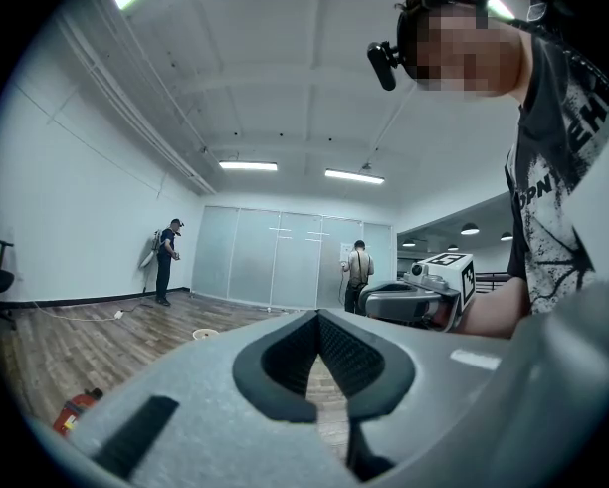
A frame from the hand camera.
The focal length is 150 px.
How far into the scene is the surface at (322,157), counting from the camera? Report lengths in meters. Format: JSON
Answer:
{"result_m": 2.98}
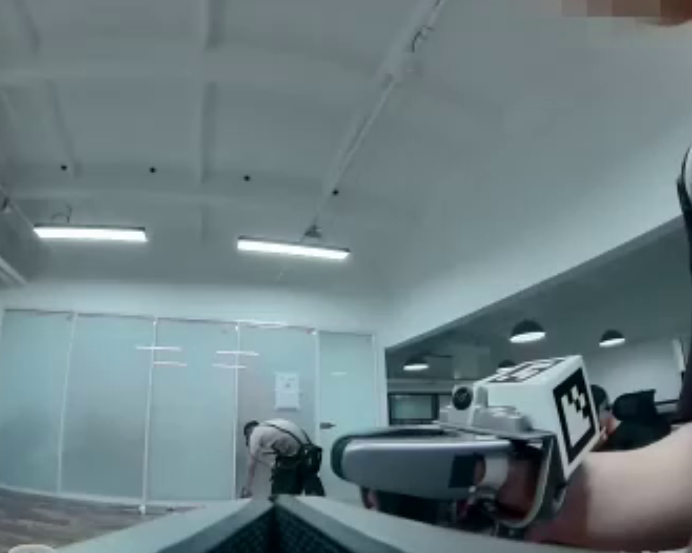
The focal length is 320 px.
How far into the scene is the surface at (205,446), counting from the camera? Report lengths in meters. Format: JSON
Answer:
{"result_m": 2.84}
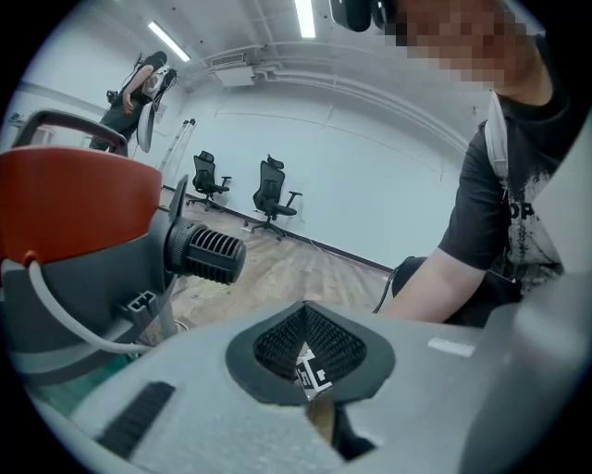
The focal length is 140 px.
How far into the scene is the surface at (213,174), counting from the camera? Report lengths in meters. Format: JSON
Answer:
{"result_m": 2.29}
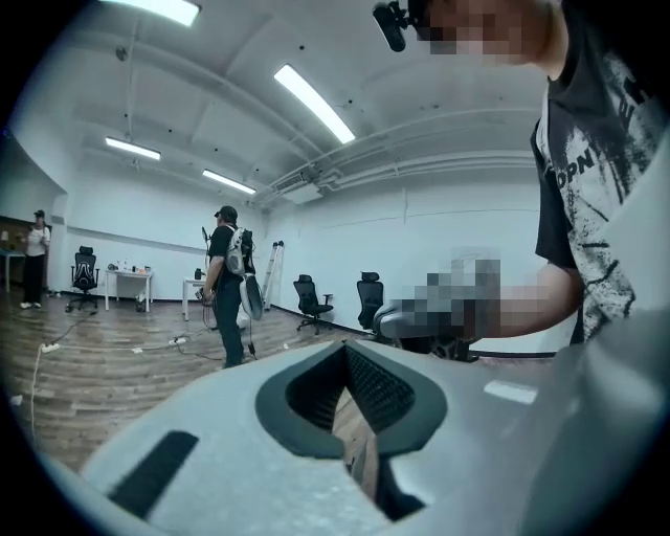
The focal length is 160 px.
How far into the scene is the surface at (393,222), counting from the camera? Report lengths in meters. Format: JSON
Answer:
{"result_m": 2.46}
